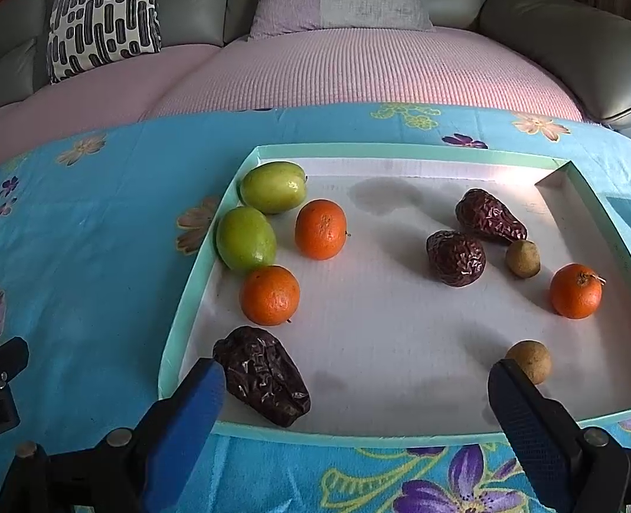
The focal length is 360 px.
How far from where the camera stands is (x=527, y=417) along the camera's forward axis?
0.246 feet

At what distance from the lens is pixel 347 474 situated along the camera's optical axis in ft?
0.498

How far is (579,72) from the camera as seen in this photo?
441 mm

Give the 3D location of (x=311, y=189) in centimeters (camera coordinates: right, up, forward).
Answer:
(-0.4, 5.6, 29.9)

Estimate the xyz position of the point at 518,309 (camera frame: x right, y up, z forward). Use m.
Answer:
(0.127, -0.033, 0.201)

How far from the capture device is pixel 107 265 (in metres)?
0.264

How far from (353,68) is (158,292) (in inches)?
16.92

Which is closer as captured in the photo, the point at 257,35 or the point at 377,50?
the point at 377,50

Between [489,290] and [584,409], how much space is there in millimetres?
99

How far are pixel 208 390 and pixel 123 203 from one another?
0.287 meters

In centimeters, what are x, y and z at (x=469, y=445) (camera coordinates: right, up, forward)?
(7.6, -9.6, 15.4)

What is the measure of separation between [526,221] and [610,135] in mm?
296

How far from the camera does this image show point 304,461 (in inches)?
6.24

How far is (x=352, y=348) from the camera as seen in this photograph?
0.647 feet

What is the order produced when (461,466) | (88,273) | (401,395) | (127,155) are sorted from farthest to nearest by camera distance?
(127,155)
(88,273)
(401,395)
(461,466)

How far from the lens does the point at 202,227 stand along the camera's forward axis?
285mm

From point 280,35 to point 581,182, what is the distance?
2.218 feet

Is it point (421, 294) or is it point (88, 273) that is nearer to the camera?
point (421, 294)

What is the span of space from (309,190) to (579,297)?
0.219m

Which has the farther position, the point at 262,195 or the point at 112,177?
the point at 112,177

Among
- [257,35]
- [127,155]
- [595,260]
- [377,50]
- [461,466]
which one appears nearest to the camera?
[461,466]

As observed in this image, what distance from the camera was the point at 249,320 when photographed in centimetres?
20.3

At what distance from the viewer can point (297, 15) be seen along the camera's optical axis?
66.1 centimetres
